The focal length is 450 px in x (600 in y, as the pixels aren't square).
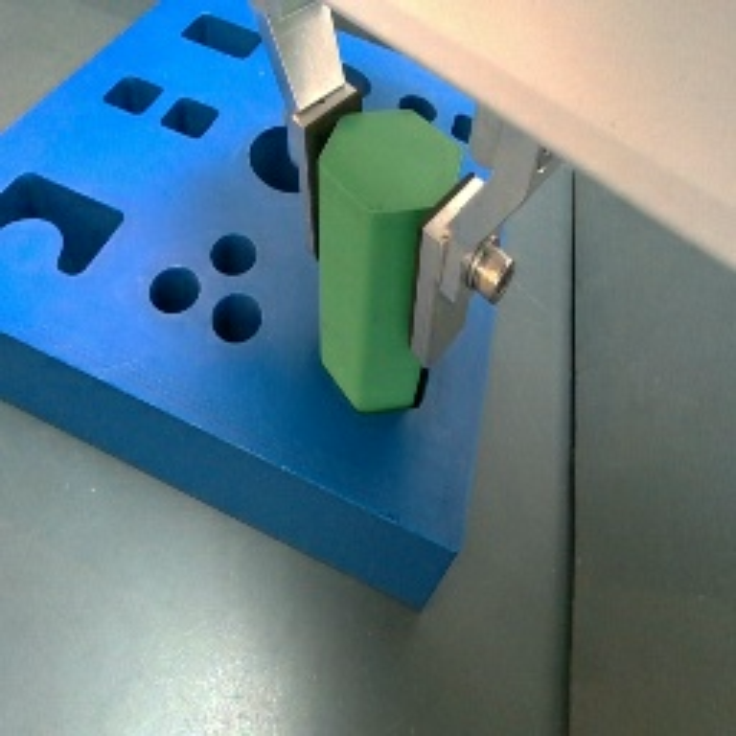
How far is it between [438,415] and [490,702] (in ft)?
0.27

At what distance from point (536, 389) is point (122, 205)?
0.21m

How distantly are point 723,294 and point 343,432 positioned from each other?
0.18 metres

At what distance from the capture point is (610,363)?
221 mm

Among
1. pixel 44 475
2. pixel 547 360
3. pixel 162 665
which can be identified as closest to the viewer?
pixel 162 665

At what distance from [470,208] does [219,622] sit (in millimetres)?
139

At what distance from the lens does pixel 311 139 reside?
0.450 ft

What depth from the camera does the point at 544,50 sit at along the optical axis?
0.207ft

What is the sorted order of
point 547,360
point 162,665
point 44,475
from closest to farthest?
point 162,665 < point 44,475 < point 547,360

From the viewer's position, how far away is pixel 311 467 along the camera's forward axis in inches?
5.71

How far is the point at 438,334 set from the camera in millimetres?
141

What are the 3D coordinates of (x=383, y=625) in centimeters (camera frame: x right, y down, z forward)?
(0.9, 7.5, 17.3)

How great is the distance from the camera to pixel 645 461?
18.4cm

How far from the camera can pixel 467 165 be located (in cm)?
25.0

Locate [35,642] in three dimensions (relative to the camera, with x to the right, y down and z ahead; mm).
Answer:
(-113, 72, 155)

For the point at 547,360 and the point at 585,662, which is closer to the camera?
the point at 585,662

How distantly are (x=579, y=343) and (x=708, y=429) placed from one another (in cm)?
7.5

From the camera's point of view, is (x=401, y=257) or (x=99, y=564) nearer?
(x=401, y=257)

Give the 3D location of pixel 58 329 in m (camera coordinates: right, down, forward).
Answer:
(-0.106, -0.010, 0.156)

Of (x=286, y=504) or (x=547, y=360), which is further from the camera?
(x=547, y=360)

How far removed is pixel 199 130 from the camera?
0.24 metres

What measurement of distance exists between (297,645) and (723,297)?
211mm

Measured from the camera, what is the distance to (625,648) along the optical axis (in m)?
0.15
